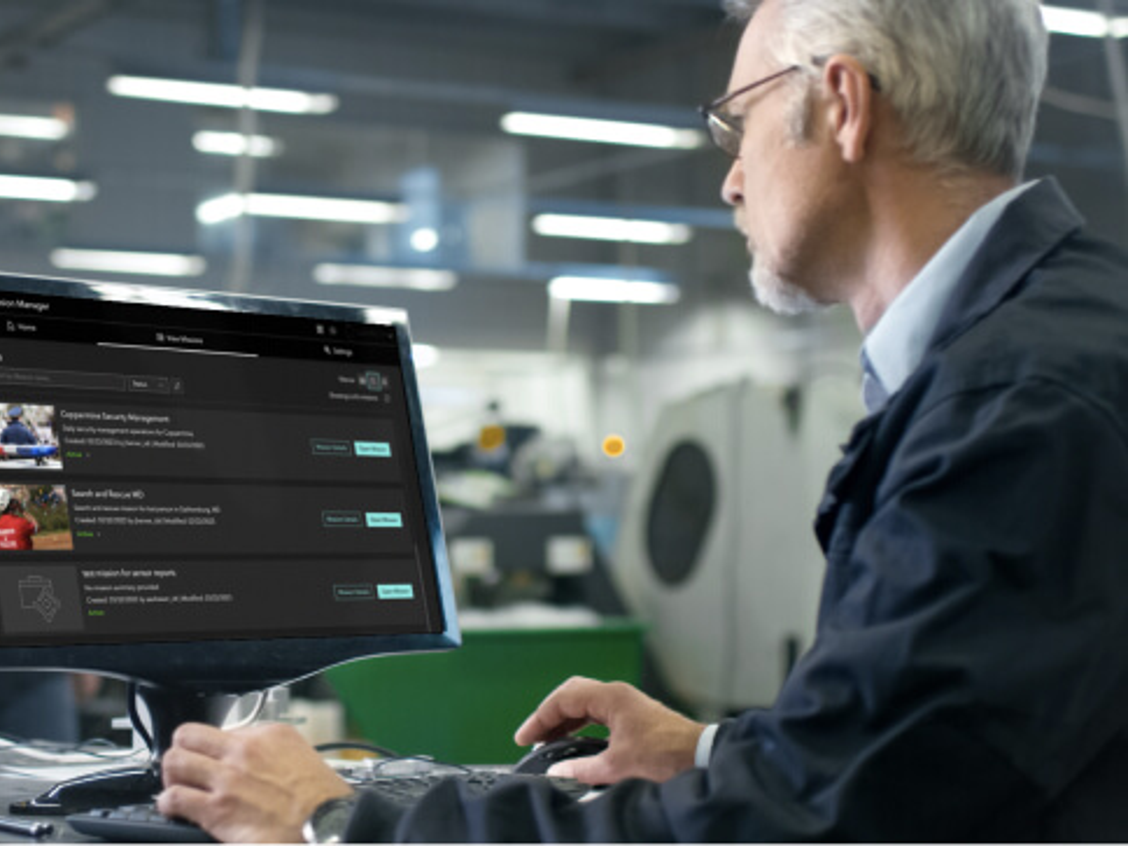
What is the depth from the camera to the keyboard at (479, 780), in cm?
137.0
